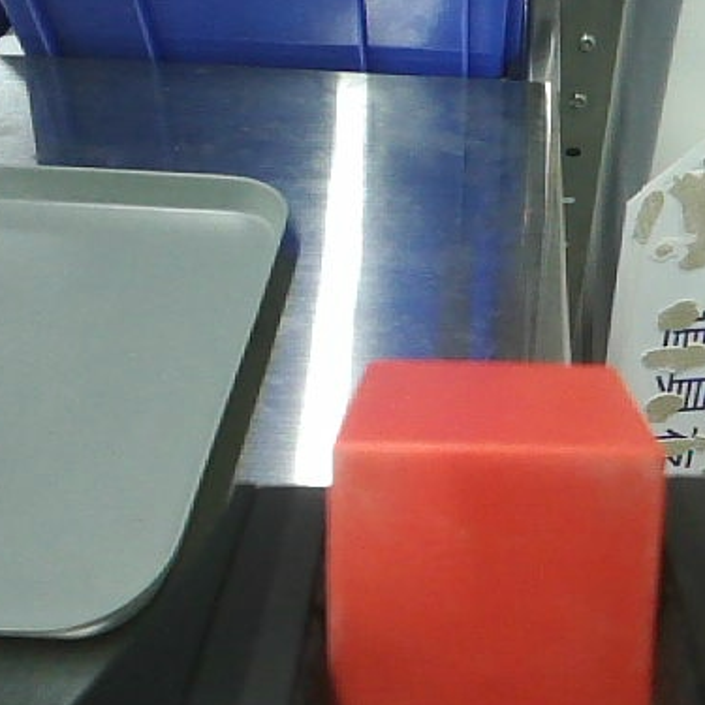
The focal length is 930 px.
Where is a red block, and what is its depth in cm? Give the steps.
Position in the image: (499, 487)
Endpoints: (329, 551), (658, 564)
Apparent size = sqrt((658 - 329)**2 + (564 - 551)**2) = 329 px
Real size ~ 3.2 cm
Distance from the camera = focal length * real size / apparent size = 930 * 3.2 / 329 = 9.0 cm
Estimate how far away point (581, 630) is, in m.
0.093
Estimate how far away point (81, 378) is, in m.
0.366
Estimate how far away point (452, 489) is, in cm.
8.9
